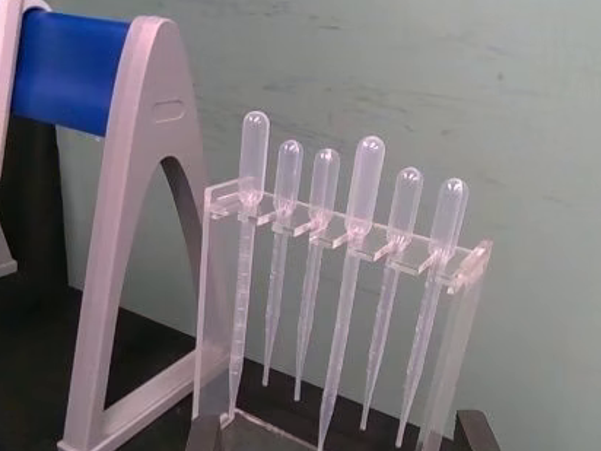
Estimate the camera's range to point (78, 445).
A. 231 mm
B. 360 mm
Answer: B
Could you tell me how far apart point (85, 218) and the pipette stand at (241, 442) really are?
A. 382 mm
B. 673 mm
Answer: B
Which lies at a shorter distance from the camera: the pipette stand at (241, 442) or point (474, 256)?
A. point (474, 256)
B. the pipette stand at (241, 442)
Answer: A
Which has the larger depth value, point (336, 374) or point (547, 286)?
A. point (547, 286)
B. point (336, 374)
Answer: A
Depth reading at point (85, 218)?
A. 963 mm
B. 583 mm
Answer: A
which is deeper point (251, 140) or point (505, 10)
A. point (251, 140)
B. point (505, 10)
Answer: B
